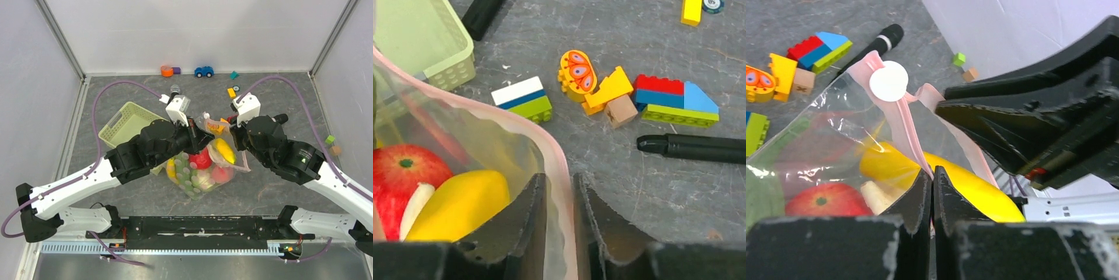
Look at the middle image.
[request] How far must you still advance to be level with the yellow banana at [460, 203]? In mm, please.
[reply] 9 millimetres
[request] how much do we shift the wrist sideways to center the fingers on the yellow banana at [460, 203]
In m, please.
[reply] 0.053 metres left
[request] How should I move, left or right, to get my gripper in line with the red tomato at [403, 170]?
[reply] left
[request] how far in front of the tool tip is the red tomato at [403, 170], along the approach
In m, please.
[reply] 0.040 metres
